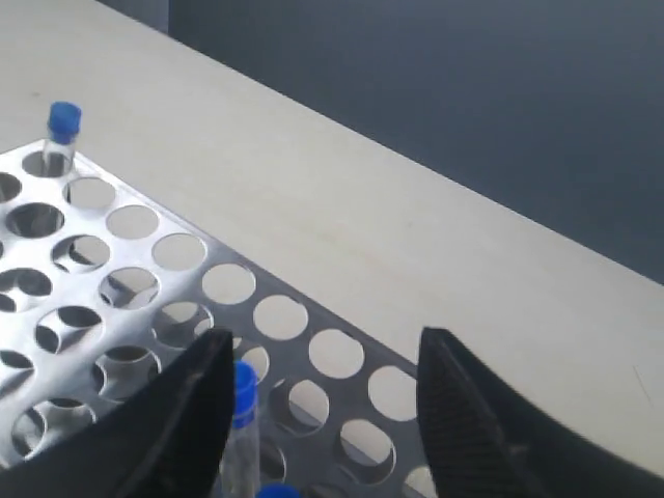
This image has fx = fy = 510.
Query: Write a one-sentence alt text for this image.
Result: A gripper's dark fingers reach over a metallic rack of round holes holding a few blue-capped tubes on a pale surface.
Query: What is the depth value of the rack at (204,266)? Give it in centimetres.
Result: The depth is 21.2 cm.
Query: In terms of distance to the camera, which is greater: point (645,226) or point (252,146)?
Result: Point (645,226), it's more distant.
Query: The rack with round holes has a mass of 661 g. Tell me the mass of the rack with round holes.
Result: The rack with round holes has a mass of 661 g.
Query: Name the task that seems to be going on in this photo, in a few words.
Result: placing or picking tubes in a rack
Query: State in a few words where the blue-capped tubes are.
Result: in holes of the rack
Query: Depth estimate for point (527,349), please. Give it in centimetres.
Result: Somewhere near 34.3 cm.
